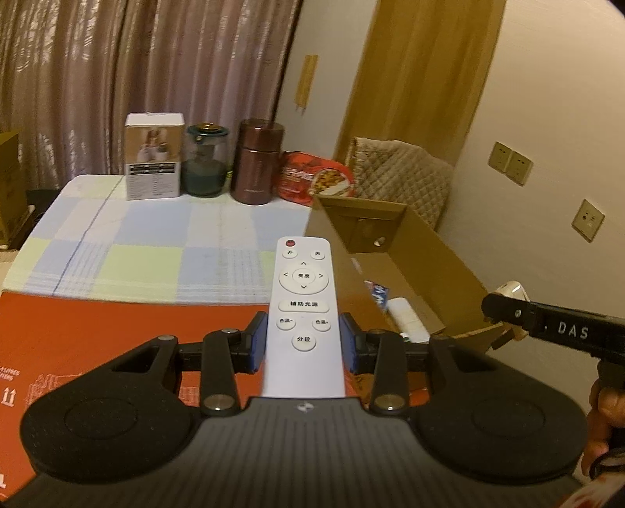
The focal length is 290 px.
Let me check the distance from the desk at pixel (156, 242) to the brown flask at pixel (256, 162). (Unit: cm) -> 28.9
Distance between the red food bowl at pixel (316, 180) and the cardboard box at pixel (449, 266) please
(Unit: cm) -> 39.9
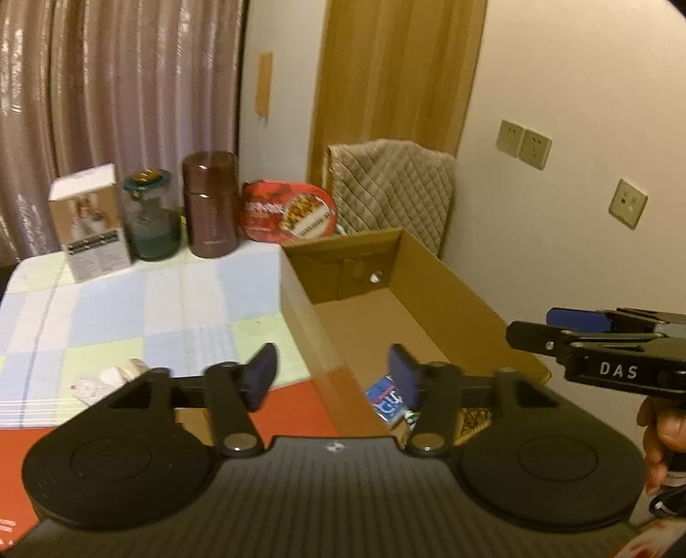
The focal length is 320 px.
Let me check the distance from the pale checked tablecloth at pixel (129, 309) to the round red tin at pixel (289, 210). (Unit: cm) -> 36.9
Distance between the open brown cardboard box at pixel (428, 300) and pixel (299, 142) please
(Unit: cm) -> 51.6
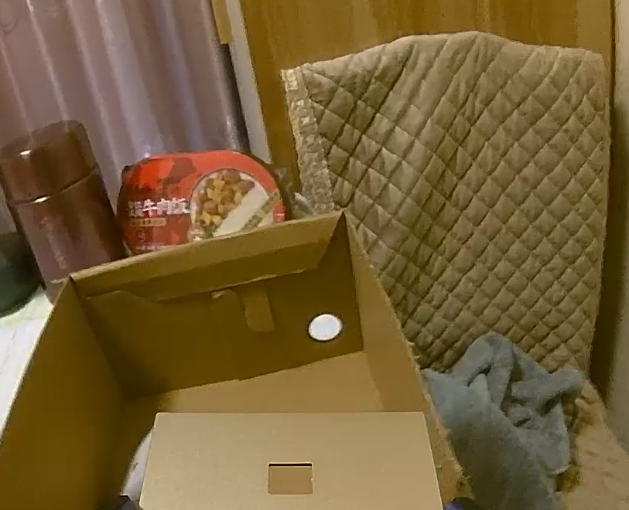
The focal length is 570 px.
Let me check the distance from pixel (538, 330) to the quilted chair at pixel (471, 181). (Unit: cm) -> 24.6
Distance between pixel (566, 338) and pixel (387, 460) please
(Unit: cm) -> 74.3
